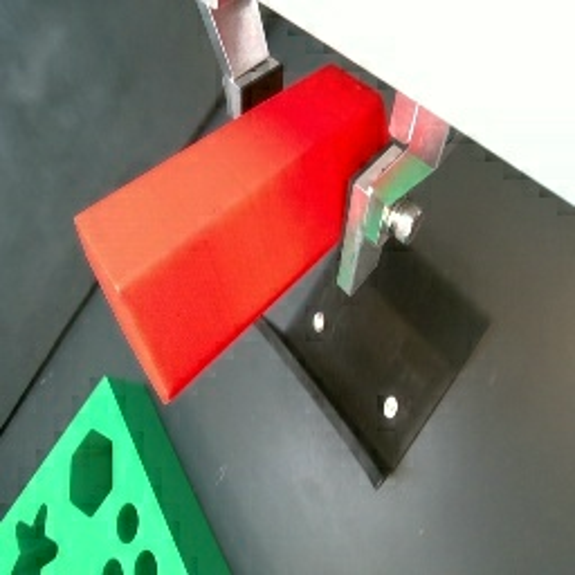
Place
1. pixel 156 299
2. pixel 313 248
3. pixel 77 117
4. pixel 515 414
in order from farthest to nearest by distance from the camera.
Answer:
pixel 77 117
pixel 515 414
pixel 313 248
pixel 156 299

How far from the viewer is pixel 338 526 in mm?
264

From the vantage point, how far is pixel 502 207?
0.889 ft

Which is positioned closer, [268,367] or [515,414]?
[515,414]

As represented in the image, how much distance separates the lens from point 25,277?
387mm

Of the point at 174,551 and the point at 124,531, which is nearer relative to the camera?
the point at 174,551

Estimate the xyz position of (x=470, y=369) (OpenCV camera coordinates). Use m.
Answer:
(0.138, 0.044, 0.255)

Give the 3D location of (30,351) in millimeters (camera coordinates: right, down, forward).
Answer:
(-291, 54, 404)

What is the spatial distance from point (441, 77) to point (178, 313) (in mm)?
77

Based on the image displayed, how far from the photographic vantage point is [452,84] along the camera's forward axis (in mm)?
66

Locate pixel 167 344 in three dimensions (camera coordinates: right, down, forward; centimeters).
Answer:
(-3.2, 1.2, 10.0)

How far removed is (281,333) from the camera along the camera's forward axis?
0.31 meters

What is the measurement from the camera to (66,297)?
403 mm

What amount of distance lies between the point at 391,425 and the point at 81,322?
1.157 feet

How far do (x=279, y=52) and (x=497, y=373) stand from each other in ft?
1.06

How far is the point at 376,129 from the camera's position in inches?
5.31

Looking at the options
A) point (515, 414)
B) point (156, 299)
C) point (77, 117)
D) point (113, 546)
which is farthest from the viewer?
point (77, 117)

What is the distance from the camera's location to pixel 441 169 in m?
0.30

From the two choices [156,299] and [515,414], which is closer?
[156,299]

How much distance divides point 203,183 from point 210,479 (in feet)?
0.84

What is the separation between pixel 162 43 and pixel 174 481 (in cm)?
33.0

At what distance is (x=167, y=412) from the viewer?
0.34 meters

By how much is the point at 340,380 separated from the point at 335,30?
0.22 metres
